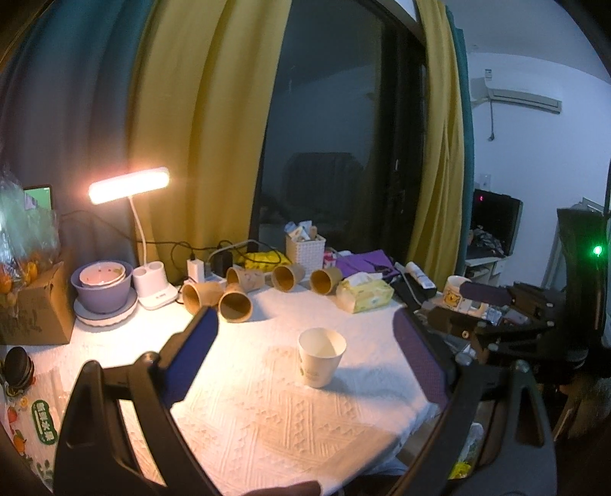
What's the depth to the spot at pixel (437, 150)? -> about 0.985 m
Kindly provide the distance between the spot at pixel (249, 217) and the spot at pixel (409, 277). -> about 0.511 m
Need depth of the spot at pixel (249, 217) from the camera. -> about 0.645 m
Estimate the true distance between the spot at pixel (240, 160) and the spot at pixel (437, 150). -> about 0.991 m
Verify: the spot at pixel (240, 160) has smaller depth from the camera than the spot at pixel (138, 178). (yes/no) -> no
